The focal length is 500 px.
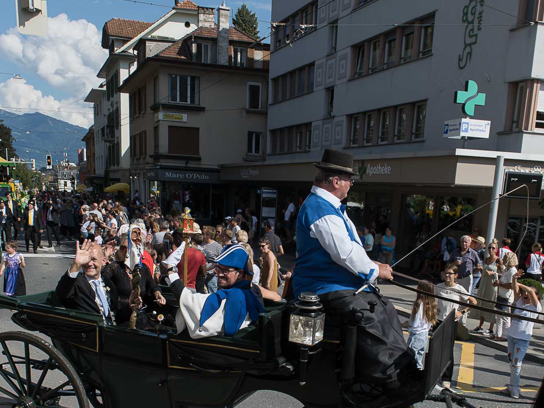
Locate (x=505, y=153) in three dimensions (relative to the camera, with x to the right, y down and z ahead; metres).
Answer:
(5.51, -1.17, 12.43)

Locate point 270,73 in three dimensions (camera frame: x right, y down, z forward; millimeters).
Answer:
(-122, -6981, 27710)

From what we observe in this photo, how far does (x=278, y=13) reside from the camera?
27287 millimetres

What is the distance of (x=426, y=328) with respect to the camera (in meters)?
6.50

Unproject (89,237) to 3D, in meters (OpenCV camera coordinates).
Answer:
(-5.20, 0.95, 14.00)

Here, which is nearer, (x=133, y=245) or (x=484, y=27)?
(x=133, y=245)

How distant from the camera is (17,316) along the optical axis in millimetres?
3923

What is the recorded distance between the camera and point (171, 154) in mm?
29683

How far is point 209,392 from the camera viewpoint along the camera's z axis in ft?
11.3

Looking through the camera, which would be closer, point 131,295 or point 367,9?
point 131,295

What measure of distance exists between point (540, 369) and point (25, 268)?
38.7 feet

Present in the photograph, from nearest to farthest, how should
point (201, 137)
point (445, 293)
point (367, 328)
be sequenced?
point (367, 328), point (445, 293), point (201, 137)

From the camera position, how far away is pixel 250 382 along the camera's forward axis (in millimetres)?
3446

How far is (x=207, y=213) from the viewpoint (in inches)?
1242

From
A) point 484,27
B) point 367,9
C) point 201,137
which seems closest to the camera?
point 484,27

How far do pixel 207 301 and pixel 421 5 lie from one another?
16.0 metres

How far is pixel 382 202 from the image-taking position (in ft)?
60.2

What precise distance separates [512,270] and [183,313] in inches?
272

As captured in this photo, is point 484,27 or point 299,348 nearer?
point 299,348

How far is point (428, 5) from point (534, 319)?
1545 centimetres

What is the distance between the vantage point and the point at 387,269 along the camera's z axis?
323cm

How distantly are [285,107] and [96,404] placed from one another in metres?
23.4

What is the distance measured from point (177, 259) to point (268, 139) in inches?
900
